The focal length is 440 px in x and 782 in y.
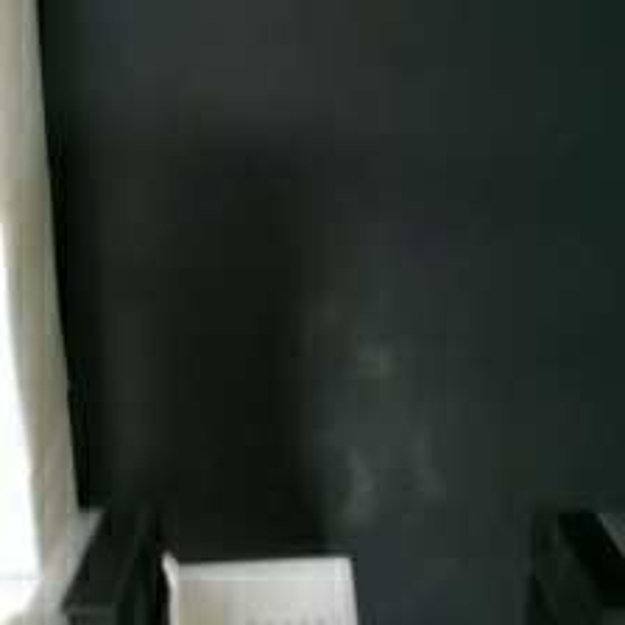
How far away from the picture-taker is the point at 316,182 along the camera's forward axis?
0.528ft

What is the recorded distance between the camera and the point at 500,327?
182 millimetres

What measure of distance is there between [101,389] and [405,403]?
0.407 ft

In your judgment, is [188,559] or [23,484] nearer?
[23,484]

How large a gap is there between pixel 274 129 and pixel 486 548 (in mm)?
150

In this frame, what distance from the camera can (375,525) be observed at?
0.20m

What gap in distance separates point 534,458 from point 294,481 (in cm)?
10.9

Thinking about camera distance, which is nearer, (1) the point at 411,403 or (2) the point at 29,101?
(2) the point at 29,101

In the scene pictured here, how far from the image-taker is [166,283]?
0.547ft

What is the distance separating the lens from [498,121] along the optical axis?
0.524ft

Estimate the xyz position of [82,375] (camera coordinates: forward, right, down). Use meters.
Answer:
(0.174, -0.092, 0.015)

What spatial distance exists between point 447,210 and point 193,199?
0.09 m

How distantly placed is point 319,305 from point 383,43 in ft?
0.20

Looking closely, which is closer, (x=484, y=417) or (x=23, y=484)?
(x=23, y=484)

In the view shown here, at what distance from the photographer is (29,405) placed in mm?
149

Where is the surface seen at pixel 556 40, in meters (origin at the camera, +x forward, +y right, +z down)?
(0.154, 0.083, -0.052)

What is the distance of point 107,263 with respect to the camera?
163mm

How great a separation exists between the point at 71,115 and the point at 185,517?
10.3cm

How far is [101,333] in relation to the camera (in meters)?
0.17

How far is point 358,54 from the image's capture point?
0.494ft

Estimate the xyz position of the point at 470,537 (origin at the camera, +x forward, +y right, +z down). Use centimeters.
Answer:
(21.0, 7.3, 6.1)
